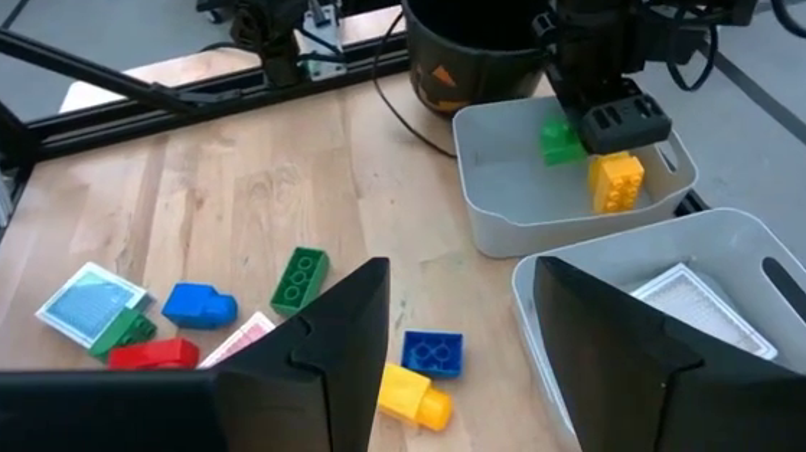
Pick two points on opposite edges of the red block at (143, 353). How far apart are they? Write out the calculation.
Actual span ≈ 7.2 cm
Endpoints: (108, 355), (197, 352)
Span in the image = √((197 - 108)² + (355 - 352)²) = 89 px
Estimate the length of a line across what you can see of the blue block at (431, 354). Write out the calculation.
Actual span ≈ 4.8 cm
Endpoints: (403, 353), (462, 356)
Span in the image = √((462 - 403)² + (356 - 353)²) = 59 px
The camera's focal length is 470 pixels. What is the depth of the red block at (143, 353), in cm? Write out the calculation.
Depth = focal length × actual span / span in the image = 470 × 7.2 / 89 = 38.0 cm
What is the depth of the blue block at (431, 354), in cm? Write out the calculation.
Depth = focal length × actual span / span in the image = 470 × 4.8 / 59 = 38.2 cm
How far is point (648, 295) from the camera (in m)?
0.378
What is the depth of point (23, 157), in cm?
60.7
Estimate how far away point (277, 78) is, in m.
0.625
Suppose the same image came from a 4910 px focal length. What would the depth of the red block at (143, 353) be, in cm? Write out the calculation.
Depth = focal length × actual span / span in the image = 4910 × 7.2 / 89 = 397.2 cm
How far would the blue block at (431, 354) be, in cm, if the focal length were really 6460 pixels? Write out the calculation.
Depth = focal length × actual span / span in the image = 6460 × 4.8 / 59 = 525.6 cm
